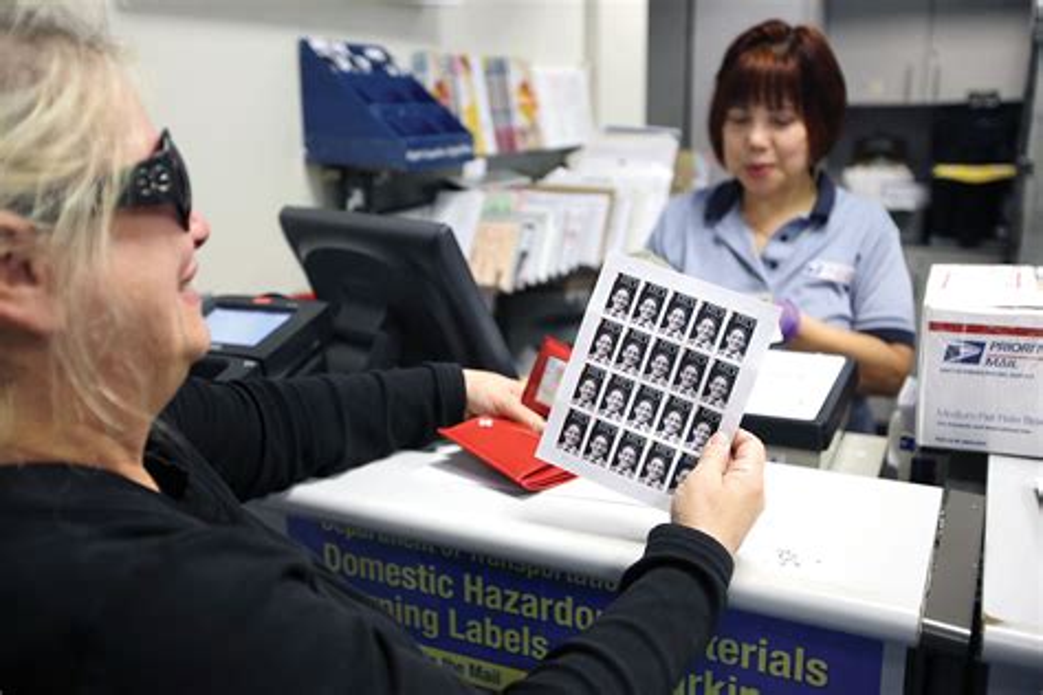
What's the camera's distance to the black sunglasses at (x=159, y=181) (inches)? 46.3 inches.
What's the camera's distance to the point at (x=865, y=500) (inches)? 58.2 inches.
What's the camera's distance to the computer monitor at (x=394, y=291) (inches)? 68.7 inches.
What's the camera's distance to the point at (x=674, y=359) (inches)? 55.1 inches.
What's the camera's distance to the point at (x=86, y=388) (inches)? 45.7 inches.
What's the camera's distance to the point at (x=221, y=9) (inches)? 92.6 inches.
